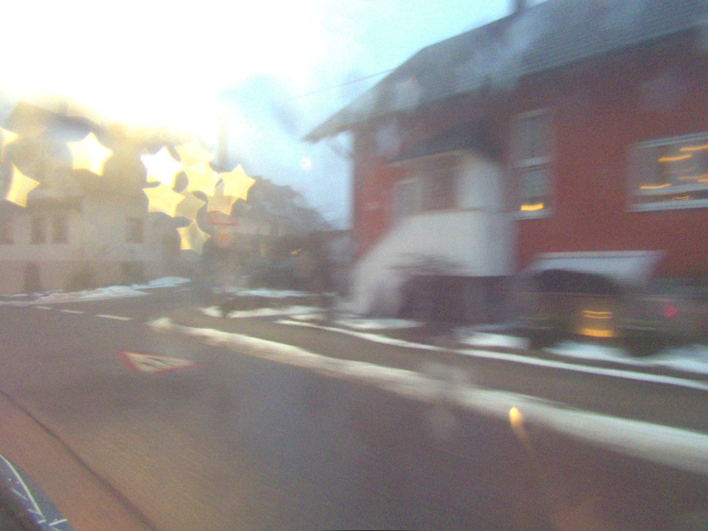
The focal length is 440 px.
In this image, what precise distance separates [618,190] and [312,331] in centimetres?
668

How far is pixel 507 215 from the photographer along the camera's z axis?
930cm

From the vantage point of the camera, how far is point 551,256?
904 cm

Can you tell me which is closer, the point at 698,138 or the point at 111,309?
the point at 698,138

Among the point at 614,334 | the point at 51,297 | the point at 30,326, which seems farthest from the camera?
the point at 51,297

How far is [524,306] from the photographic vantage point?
369 inches

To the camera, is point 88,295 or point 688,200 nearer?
point 688,200

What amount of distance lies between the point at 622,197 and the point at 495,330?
3.48 metres

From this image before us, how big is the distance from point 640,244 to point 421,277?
4.04m

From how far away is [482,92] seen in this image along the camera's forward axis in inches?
52.9

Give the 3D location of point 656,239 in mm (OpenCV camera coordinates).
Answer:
(5452, -455, 7731)

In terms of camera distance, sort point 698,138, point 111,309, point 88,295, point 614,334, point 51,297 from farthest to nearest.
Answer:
point 51,297 → point 88,295 → point 111,309 → point 698,138 → point 614,334

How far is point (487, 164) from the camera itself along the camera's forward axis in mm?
8877

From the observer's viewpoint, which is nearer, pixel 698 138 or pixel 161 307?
pixel 698 138

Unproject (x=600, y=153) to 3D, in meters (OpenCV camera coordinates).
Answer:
(4.78, -2.11, 8.34)

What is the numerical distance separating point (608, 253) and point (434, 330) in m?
3.64

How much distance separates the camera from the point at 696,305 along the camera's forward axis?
6.18 meters

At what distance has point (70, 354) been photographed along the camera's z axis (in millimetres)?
8182

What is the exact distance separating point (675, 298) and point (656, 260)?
1549 mm

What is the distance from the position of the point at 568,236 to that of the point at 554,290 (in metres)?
2.07

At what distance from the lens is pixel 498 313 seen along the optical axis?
9.76 meters

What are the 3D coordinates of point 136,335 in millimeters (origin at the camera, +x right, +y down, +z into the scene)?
(-4741, 1485, 9889)

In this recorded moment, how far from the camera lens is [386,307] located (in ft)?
36.1
